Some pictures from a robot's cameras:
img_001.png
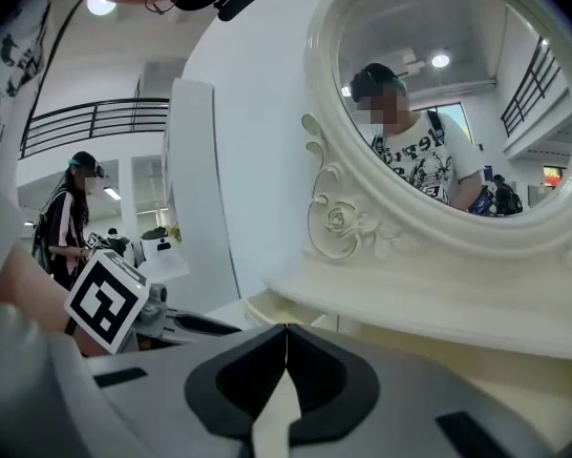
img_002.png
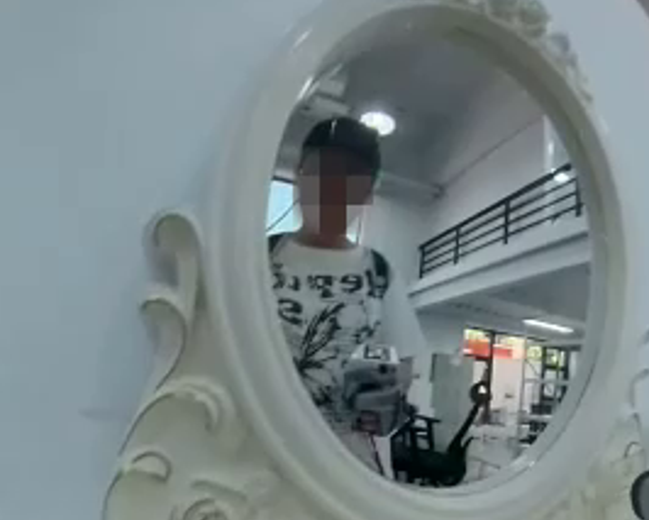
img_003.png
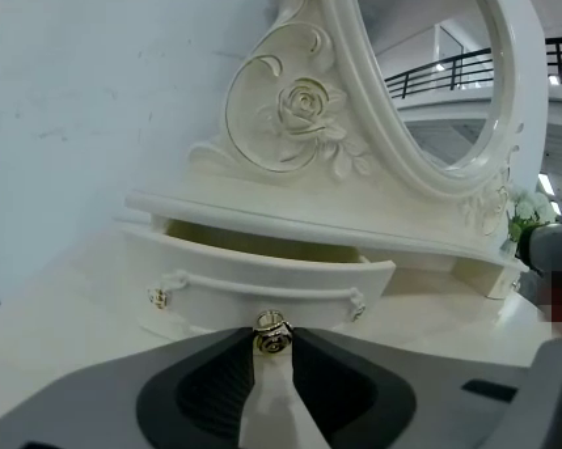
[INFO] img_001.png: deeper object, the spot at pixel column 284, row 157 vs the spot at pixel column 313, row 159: The spot at pixel column 284, row 157
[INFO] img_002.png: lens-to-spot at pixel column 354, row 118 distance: 39 cm
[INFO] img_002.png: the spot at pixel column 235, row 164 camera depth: 31 cm
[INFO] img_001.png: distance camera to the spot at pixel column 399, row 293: 19 cm
